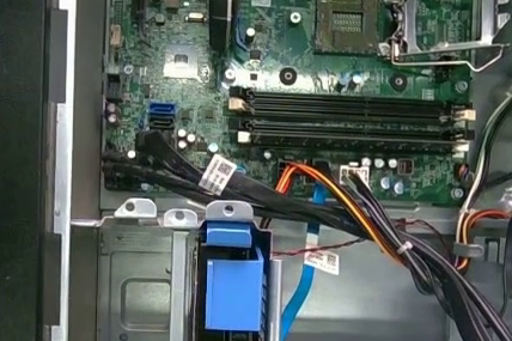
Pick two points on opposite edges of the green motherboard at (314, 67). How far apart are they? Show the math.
True size ≈ 24.4 cm
Edge pixels: (107, 59), (469, 74)
Apparent size = √((469 − 107)² + (74 − 59)²) = 362 px
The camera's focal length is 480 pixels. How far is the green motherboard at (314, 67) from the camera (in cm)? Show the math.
Depth = focal length × true size ÷ apparent size = 480 × 24.4 ÷ 362 = 32.4 cm
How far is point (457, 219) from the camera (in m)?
0.328
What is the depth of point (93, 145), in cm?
29.1
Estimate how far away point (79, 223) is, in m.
0.175
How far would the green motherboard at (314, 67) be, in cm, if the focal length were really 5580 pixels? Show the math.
Depth = focal length × true size ÷ apparent size = 5580 × 24.4 ÷ 362 = 376.1 cm
